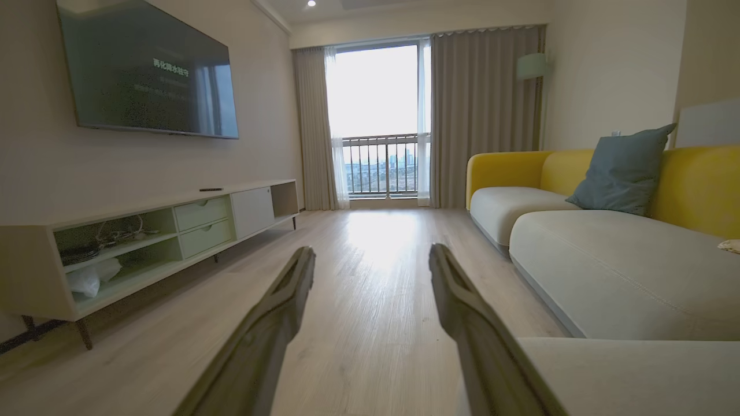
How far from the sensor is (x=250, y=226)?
2.03 m

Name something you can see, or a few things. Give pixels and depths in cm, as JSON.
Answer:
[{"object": "wall TV", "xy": [150, 81], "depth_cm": 156.8}]

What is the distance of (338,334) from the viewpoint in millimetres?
1115

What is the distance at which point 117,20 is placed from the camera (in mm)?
1377

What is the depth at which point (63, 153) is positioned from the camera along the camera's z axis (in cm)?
120.2

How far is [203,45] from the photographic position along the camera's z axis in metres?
1.99

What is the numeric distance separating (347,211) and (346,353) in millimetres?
2739

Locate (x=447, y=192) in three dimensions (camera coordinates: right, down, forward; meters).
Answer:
(0.995, -0.218, 3.634)

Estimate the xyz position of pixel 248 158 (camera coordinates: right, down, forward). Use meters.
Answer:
(-1.111, -0.469, 2.639)

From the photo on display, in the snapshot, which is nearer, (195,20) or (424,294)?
(424,294)

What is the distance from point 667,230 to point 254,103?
298.4 cm

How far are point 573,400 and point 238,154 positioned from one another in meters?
2.64

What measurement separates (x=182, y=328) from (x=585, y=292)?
59.54 inches

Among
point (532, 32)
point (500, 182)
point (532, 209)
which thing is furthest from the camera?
point (532, 32)

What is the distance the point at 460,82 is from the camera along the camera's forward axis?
3.40 metres

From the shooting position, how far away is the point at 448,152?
3567 mm

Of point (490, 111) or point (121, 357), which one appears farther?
point (490, 111)

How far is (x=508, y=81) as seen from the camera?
3.32 m
